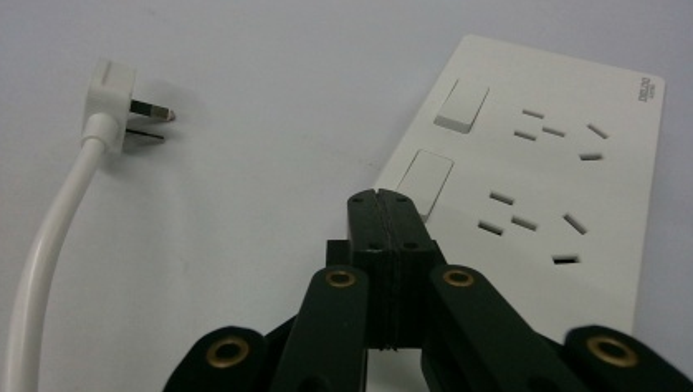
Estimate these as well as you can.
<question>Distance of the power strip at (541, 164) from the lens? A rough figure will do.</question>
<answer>13 cm</answer>
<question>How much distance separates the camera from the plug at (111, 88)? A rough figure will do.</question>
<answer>15 cm</answer>
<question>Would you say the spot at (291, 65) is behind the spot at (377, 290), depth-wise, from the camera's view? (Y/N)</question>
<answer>Y</answer>
